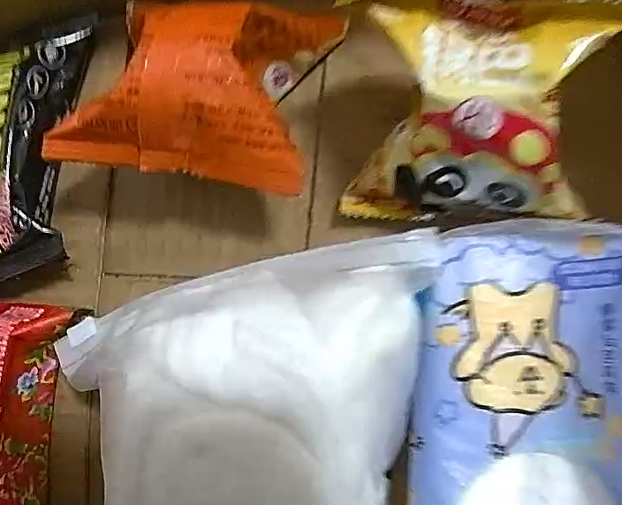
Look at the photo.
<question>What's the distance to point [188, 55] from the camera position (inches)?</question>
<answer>Roughly 6.1in from the viewpoint.</answer>
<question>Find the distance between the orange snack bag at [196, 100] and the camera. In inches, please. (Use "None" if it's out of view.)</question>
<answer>Somewhere near 6.1in.</answer>
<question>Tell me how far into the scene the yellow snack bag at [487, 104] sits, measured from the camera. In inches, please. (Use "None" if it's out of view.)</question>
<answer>Its depth is about 5.3in.</answer>
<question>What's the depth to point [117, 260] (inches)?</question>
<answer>It's about 7.4in away.</answer>
